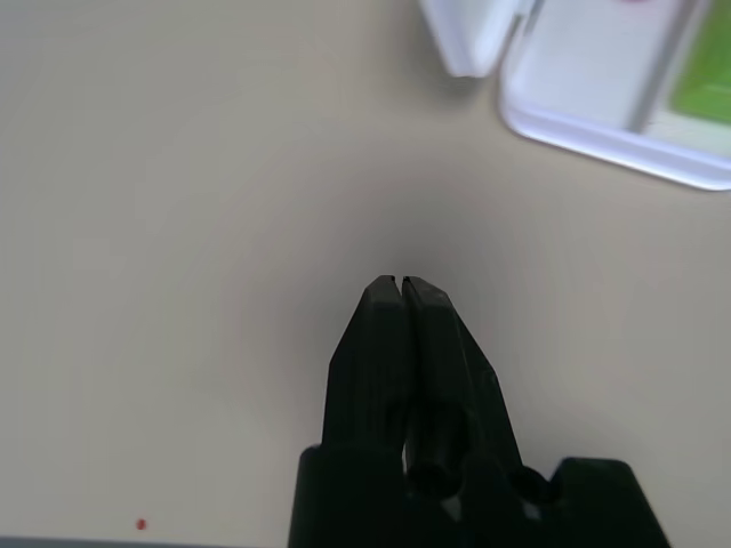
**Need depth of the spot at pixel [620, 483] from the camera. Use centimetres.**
6.2 centimetres

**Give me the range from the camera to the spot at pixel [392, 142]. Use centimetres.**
16.7 centimetres

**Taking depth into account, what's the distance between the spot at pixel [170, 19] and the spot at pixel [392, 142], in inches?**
4.8 inches

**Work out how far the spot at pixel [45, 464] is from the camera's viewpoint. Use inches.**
7.5 inches

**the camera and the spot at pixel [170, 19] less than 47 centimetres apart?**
Yes

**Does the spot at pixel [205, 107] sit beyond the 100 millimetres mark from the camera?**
Yes

